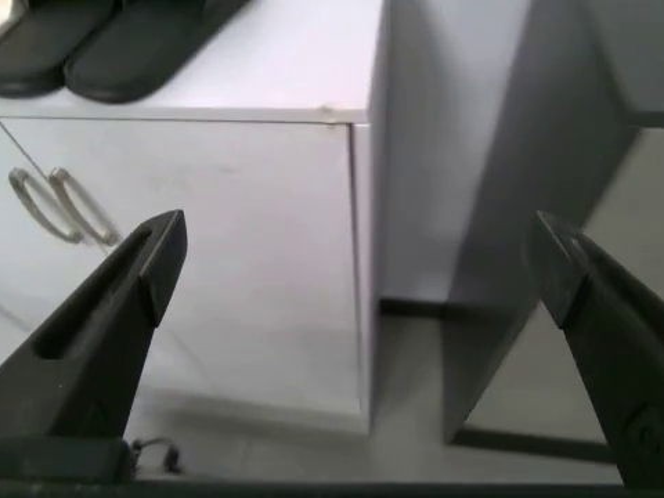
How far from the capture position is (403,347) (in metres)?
1.06

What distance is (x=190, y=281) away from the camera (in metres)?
0.60

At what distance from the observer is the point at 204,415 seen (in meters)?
0.99

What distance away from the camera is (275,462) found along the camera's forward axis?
3.137 feet

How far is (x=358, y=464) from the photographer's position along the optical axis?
95.5 cm

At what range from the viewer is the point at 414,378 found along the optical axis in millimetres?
1027

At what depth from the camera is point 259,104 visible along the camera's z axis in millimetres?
334

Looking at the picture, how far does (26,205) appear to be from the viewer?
0.47 metres

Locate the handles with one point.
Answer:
(71, 197)
